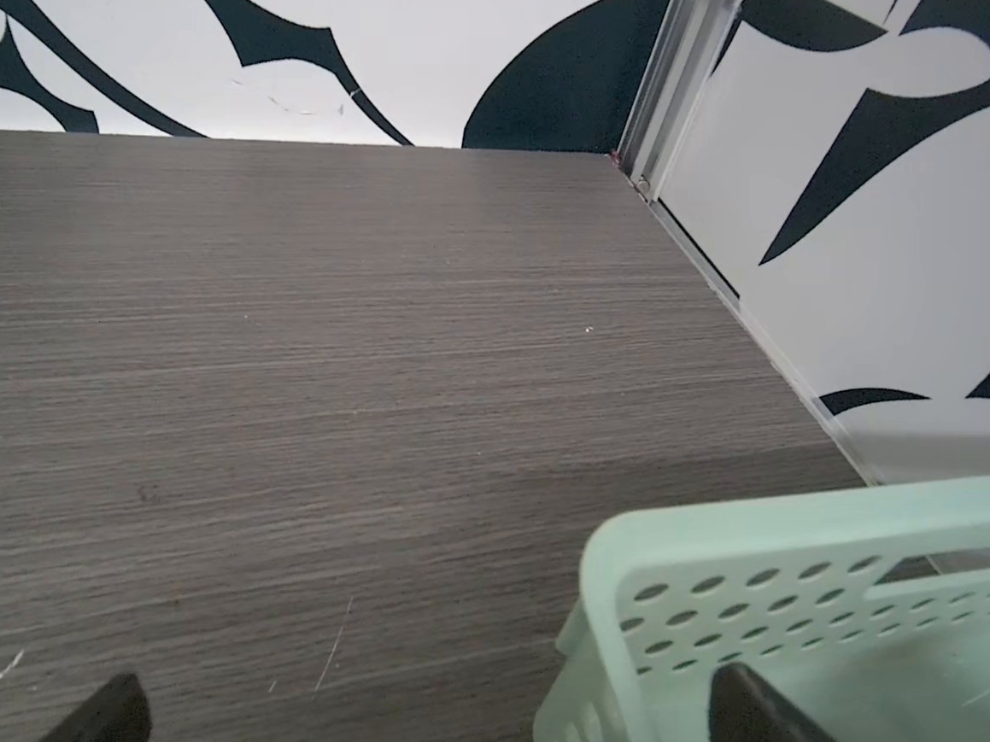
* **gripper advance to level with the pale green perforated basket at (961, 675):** 6.4 cm.
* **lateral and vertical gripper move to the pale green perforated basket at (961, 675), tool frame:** Right: 17.8 cm / down: 8.6 cm.
